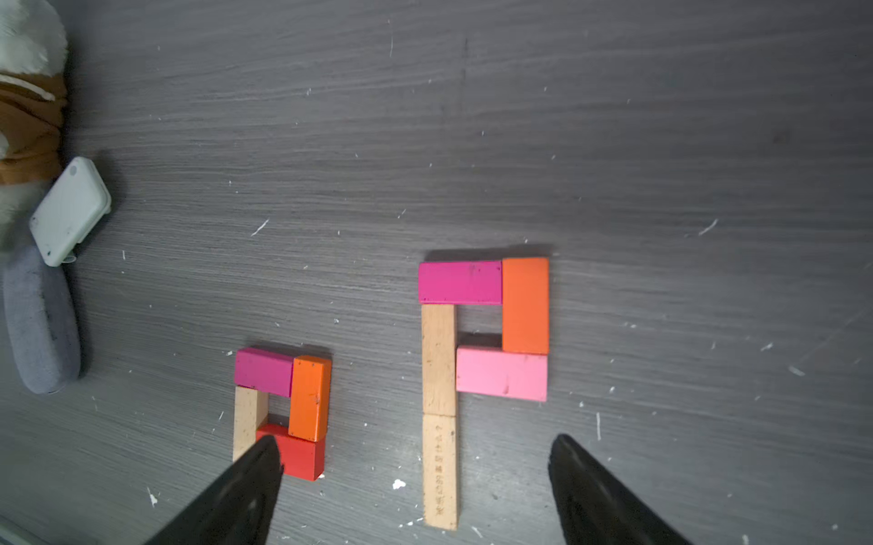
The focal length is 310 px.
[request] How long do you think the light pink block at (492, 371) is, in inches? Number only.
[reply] 2.3
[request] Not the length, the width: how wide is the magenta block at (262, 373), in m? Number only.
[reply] 0.032
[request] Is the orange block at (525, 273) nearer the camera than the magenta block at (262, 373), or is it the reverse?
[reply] orange block
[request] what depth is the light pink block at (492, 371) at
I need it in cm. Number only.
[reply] 20.9
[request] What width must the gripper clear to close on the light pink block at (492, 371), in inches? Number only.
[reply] 1.1
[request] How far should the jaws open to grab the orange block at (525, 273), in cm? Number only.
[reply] 2.9
